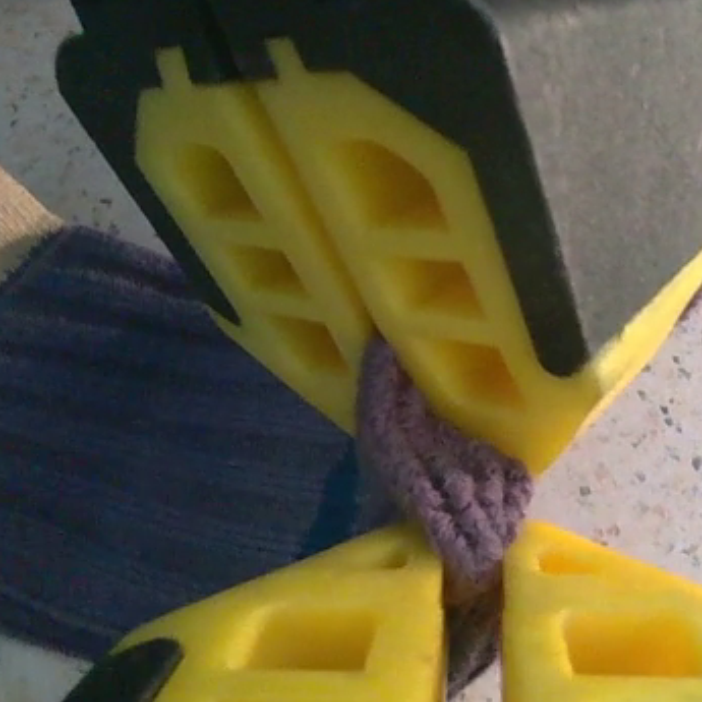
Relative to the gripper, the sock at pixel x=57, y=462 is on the left.
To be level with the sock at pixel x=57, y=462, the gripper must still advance 5.7 cm.
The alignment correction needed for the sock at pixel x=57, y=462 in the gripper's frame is 8.5 cm left and 3.5 cm down.
